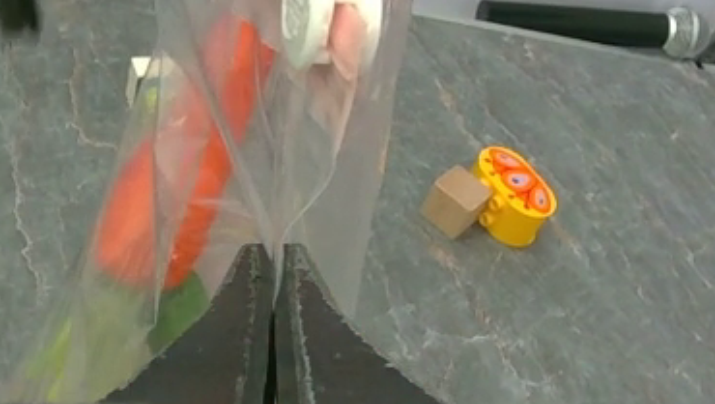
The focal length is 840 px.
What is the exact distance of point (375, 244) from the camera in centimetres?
52.9

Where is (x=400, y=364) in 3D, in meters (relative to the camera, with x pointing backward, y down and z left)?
(-0.473, 0.090, -0.023)

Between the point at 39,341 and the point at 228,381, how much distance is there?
36.1 centimetres

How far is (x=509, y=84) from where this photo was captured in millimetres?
698

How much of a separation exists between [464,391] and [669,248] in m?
0.227

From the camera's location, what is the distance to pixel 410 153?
597 millimetres

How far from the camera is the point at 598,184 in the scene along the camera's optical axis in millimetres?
643

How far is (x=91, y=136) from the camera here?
51.2 cm

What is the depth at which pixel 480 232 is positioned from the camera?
567 millimetres

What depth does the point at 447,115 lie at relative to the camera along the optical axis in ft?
2.106

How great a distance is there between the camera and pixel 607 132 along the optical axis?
27.36 inches

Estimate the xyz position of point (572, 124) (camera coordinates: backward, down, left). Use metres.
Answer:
(-0.685, -0.063, -0.171)

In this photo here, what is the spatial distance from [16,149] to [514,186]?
31.7cm

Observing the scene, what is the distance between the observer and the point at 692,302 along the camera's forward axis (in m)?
0.586

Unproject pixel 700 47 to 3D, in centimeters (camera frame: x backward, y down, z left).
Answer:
(-85.7, -15.5, -34.0)

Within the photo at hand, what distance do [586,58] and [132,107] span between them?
1.395 ft

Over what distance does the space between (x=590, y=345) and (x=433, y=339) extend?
105mm
